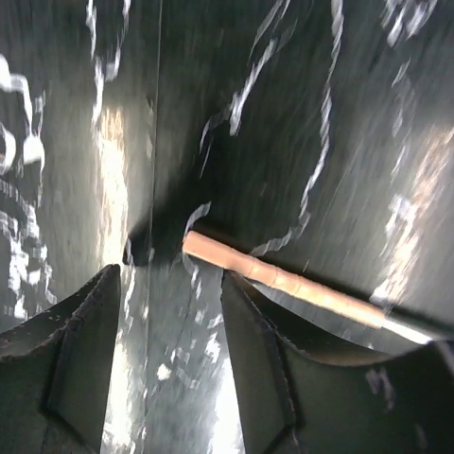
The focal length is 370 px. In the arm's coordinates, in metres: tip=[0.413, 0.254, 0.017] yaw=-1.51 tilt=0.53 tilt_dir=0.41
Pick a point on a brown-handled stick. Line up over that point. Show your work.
Brown-handled stick: pixel (282, 279)
Where the gripper would land: (171, 271)
Gap right in the image ≈ 0.044 m
Gap up in the image ≈ 0.001 m
Image right, in the arm's axes = (cos(yaw), sin(yaw)) = (cos(-1.51), sin(-1.51)) = (0.061, -0.998)
Image up, in the arm's axes = (-sin(yaw), cos(yaw)) = (0.998, 0.061)
Move = gap right × image right + gap up × image up = 0.044 × (0.061, -0.998) + 0.001 × (0.998, 0.061) = (0.004, -0.044) m
Target = tip + move = (0.413, 0.254) + (0.004, -0.044) = (0.417, 0.210) m
Distance to move = √(0.004² + (-0.044)²) = 0.044 m
Lined up to begin with (within 0.02 m)? 0.044 ≥ 0.02, so no
